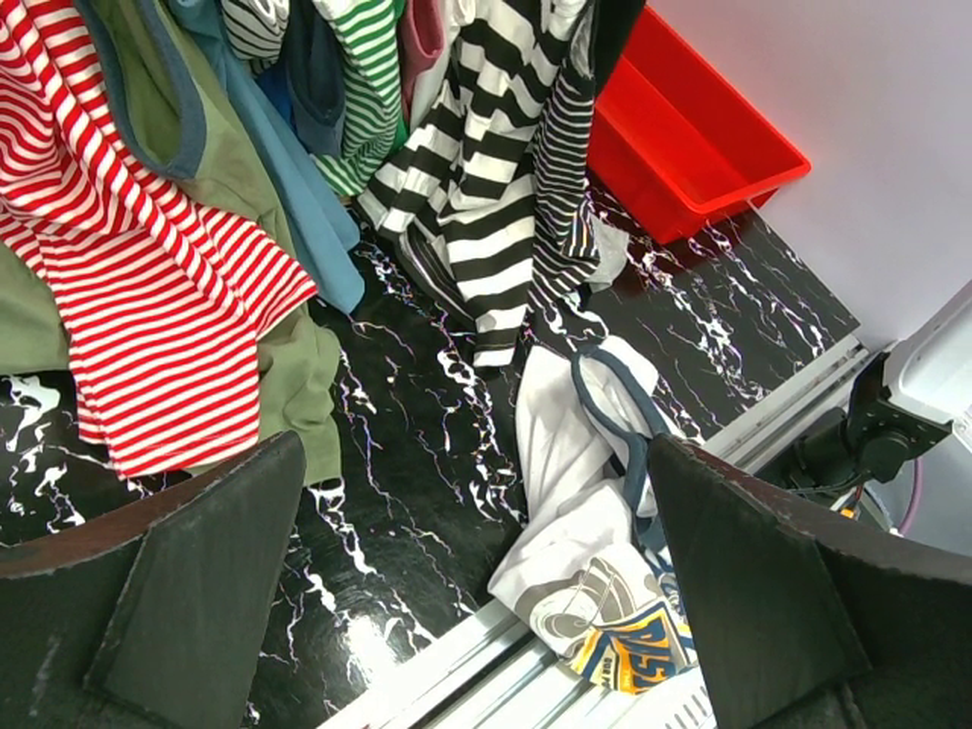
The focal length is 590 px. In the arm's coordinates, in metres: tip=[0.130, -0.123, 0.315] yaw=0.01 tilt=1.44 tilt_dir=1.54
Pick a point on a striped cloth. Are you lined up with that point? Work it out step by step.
Striped cloth: pixel (170, 284)
Going straight down, the gripper lands at: (334, 633)
Gap right in the image ≈ -0.148 m
Gap up in the image ≈ 0.195 m
Image right, in the arm's axes = (cos(yaw), sin(yaw)) = (cos(0.01), sin(0.01)) = (1.000, 0.010)
Image up, in the arm's axes = (-sin(yaw), cos(yaw)) = (-0.010, 1.000)
Move = gap right × image right + gap up × image up = -0.148 × (1.000, 0.010) + 0.195 × (-0.010, 1.000) = (-0.150, 0.194) m
Goal = tip + move = (0.130, -0.123) + (-0.150, 0.194) = (-0.020, 0.071) m
Distance to move = √((-0.150)² + 0.194²) = 0.245 m
Lined up (within 0.02 m)? 0.245 ≥ 0.02, so no
